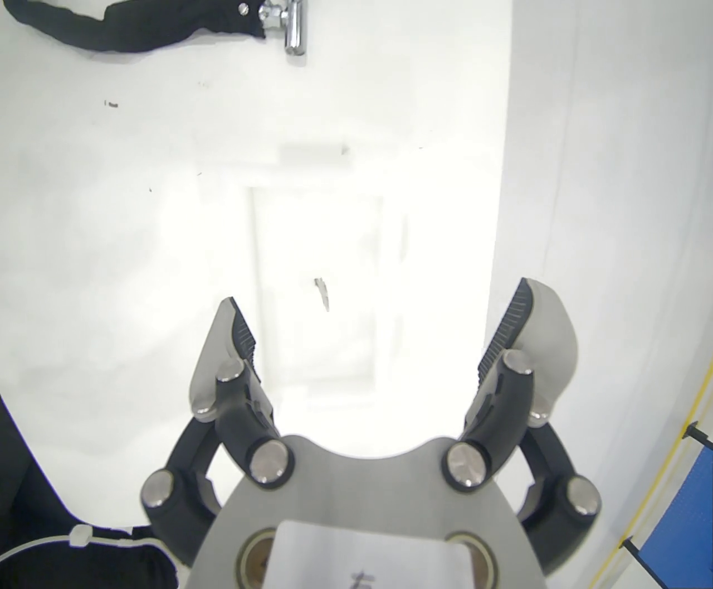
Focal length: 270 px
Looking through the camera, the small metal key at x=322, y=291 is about 11 in away.
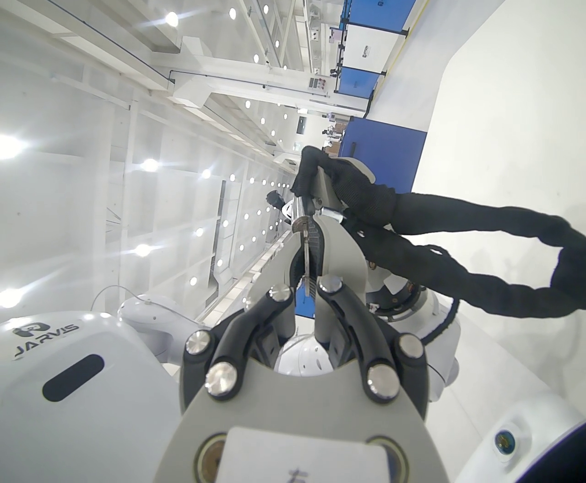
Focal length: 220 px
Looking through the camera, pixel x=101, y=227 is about 112 in away.
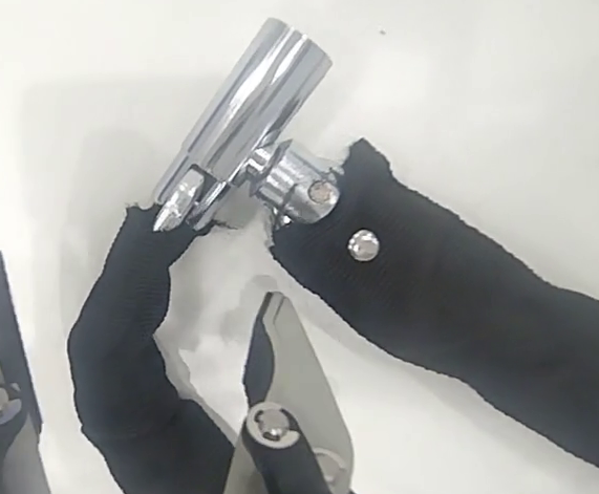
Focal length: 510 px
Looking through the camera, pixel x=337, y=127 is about 5 in away.
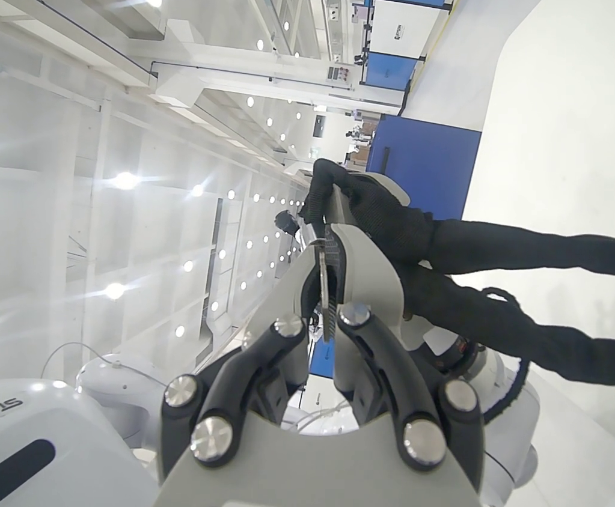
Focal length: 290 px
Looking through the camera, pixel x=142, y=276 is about 155 in away.
